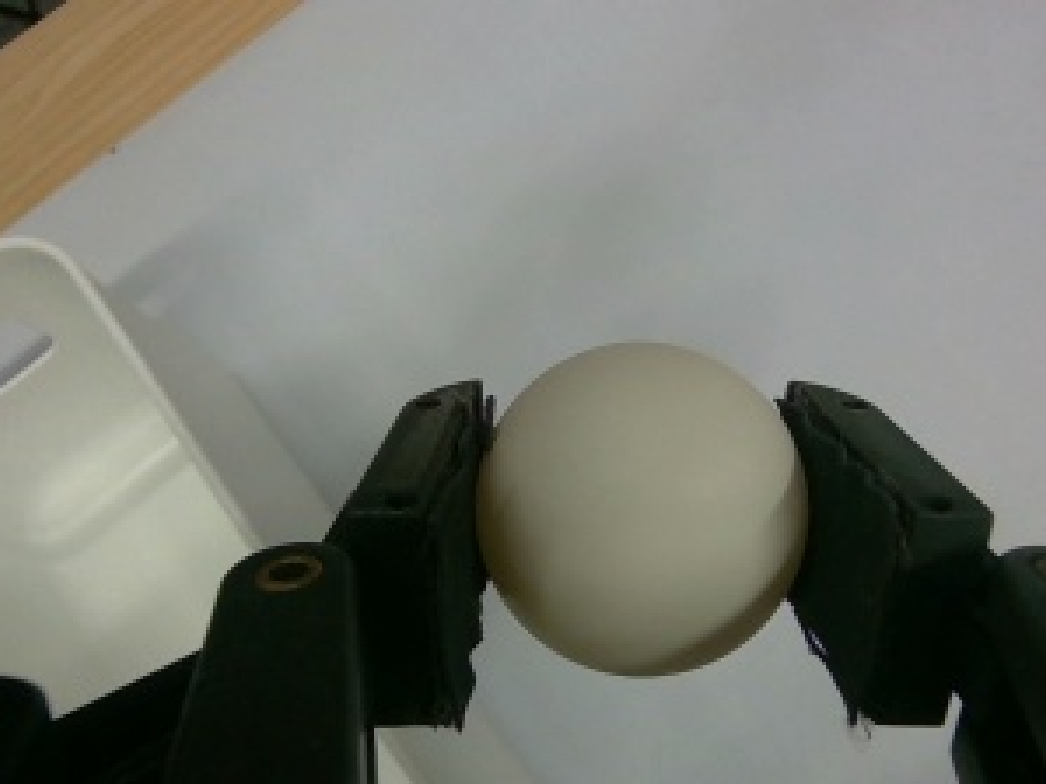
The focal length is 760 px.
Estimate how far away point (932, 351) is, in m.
0.26
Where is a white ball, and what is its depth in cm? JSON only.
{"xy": [641, 509], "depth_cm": 8.6}
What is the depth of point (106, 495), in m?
0.27
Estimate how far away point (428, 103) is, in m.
0.29
